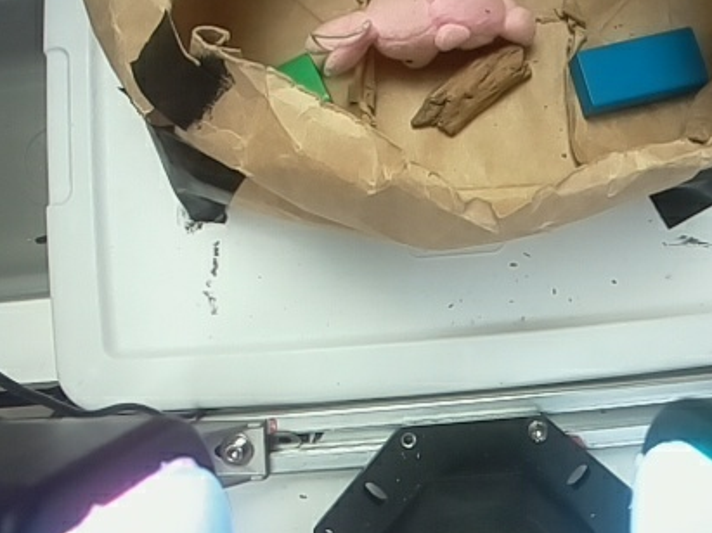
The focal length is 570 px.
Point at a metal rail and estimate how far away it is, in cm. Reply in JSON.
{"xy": [576, 402], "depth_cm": 27.0}
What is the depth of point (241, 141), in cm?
18.0
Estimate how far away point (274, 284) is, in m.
0.286
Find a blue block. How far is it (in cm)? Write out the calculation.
Location: (640, 68)
Edge pixels: (575, 86), (702, 57)
Size in the image = sqrt((702 - 575)**2 + (86 - 57)**2) = 130 px
True size ~ 6.4 cm
Distance from the camera = focal length * true size / size in the image = 570 * 6.4 / 130 = 28.1 cm
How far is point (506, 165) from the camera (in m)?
0.287
